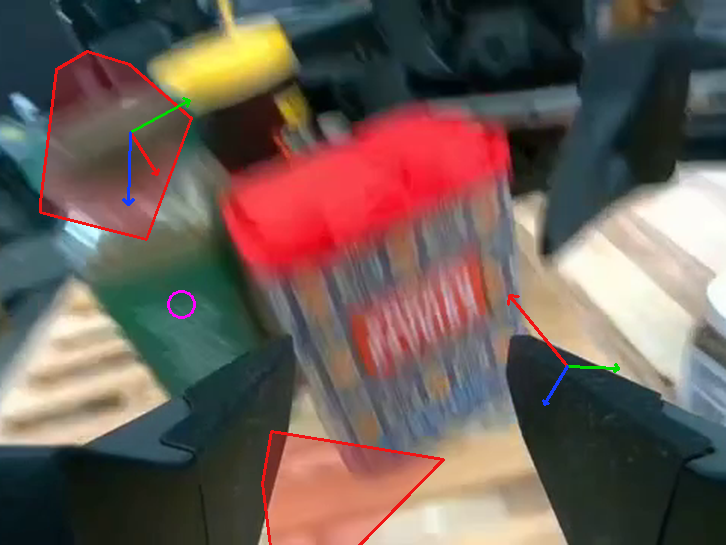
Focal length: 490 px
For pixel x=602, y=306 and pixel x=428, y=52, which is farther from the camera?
Pixel x=602, y=306
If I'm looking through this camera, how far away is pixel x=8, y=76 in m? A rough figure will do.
2.48 m
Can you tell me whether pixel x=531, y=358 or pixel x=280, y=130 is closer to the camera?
Pixel x=531, y=358
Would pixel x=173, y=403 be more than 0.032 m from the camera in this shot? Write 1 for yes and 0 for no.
1
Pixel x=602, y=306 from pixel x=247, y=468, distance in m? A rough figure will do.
0.39 m
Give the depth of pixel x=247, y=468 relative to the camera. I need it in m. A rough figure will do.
0.08 m
